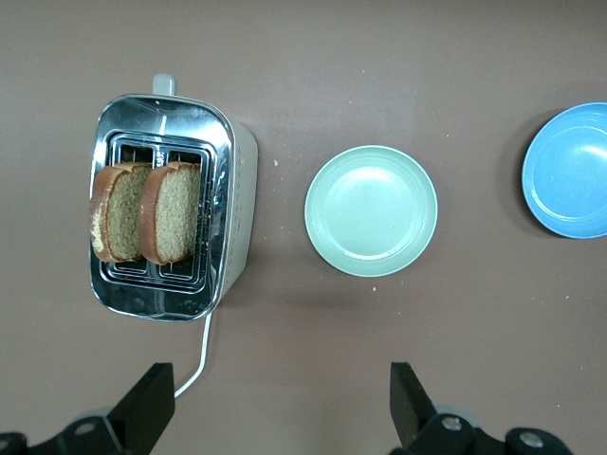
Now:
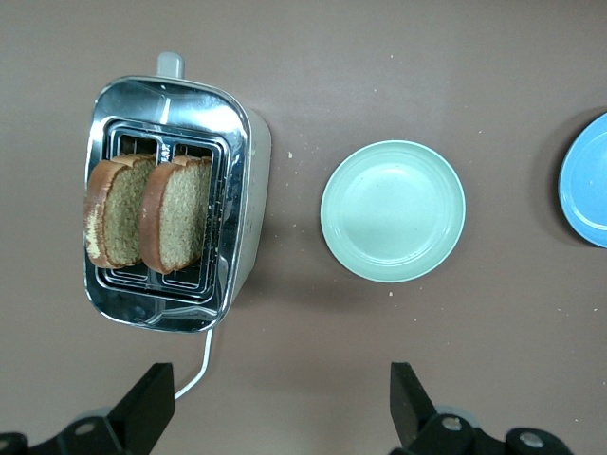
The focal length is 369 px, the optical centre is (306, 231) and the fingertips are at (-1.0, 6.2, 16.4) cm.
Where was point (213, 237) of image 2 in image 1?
[204, 233]
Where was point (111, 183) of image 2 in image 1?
[113, 185]
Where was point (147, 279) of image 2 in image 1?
[146, 272]
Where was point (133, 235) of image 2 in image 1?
[132, 233]
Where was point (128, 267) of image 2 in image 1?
[129, 262]
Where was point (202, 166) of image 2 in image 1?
[193, 170]
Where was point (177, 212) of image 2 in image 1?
[171, 210]
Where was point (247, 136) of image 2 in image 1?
[231, 143]
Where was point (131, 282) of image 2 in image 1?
[131, 275]
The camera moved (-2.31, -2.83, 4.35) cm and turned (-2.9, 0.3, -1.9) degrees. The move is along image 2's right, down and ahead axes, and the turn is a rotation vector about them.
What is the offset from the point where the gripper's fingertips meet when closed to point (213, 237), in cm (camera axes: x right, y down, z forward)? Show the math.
In image 1: (204, 233)
Lens distortion: small
Without the rotation = (204, 233) rotated by (2.9, -0.3, 1.9) degrees = (202, 211)
Shift in y = 211 - 237 = -26 px
Pixels from centre = 211 - 231 = -20 px
Depth = (focal length * move down - pixels from centre * move ahead) / shift = (369 * (-2.83) - (-20) * 4.35) / (-26) = (-1044.27 - (-87)) / (-26) = -957.27 / (-26) = 36.8 cm
Right of the camera = (x - centre x) * depth / focal length = (213 - 306) * 36.8 / 369 = -9.3 cm
Down from the camera = (y - centre y) * depth / focal length = (237 - 231) * 36.8 / 369 = 0.6 cm
Offset = (right, down, depth) - fingertips = (-9.3, 0.6, 36.8) - (-1.0, 6.2, 16.4) = (-8.3, -5.6, 20.4) cm
Between the fingers? no
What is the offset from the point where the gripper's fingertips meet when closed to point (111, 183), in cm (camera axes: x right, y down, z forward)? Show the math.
In image 1: (113, 185)
Lens distortion: small
Without the rotation = (113, 185) rotated by (2.9, -0.3, 1.9) degrees = (111, 159)
Shift in y = 159 - 183 = -24 px
Pixels from centre = 159 - 231 = -72 px
Depth = (focal length * move down - pixels from centre * move ahead) / shift = (369 * (-2.83) - (-72) * 4.35) / (-24) = (-1044.27 - (-313.2)) / (-24) = -731.07 / (-24) = 30.5 cm
Right of the camera ~ -16.3 cm
Down from the camera ~ -4.0 cm
Offset = (right, down, depth) - fingertips = (-16.3, -4.0, 30.5) - (-1.0, 6.2, 16.4) = (-15.3, -10.2, 14.1) cm
Between the fingers? no
